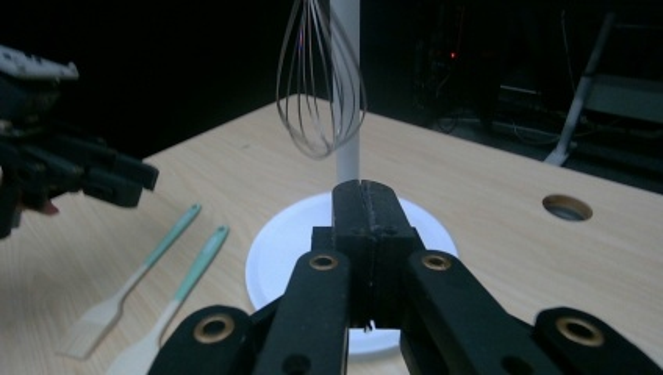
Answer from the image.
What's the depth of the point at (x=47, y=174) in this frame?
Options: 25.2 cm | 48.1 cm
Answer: 25.2 cm
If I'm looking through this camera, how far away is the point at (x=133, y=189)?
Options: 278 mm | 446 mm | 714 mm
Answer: 278 mm
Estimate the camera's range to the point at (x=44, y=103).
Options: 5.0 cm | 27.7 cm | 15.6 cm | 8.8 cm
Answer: 27.7 cm
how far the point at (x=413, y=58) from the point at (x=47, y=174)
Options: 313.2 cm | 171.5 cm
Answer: 171.5 cm
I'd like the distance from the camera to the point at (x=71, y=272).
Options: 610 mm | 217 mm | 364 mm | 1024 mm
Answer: 364 mm
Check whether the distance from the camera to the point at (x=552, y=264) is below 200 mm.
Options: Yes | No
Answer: No
